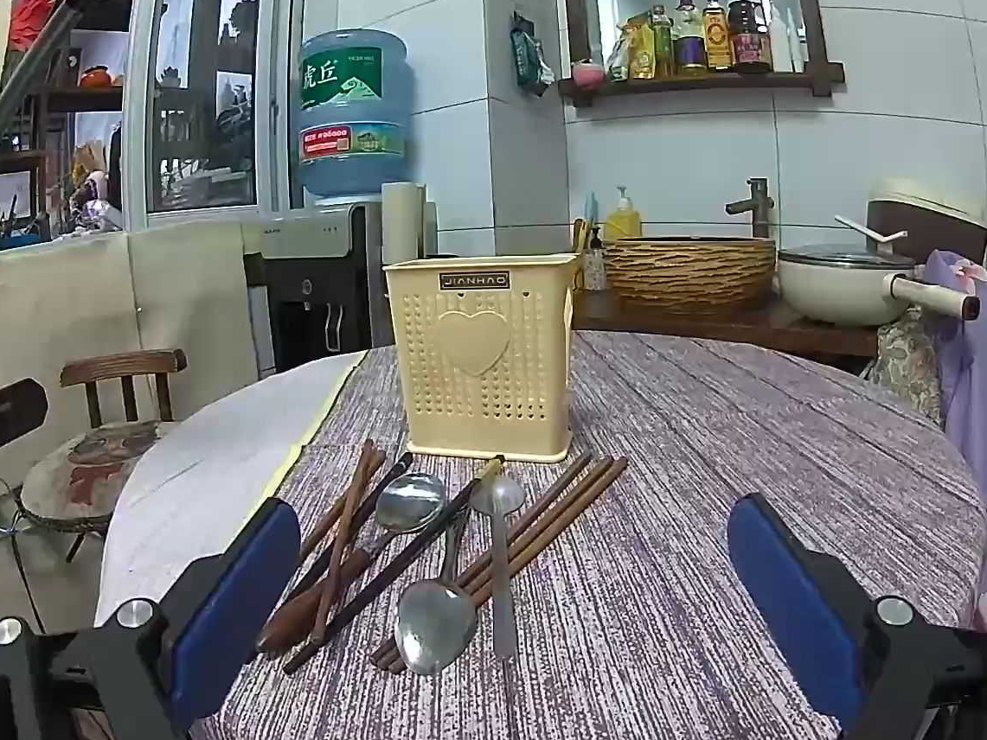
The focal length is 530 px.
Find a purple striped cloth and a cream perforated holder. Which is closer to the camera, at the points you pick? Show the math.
Purple striped cloth: pixel (656, 739), depth: about 15.5 cm
Cream perforated holder: pixel (483, 329), depth: about 39.5 cm
Depths: 15.5 < 39.5
Closer: purple striped cloth
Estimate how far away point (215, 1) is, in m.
0.987
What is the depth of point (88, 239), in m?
0.807
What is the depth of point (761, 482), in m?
0.346
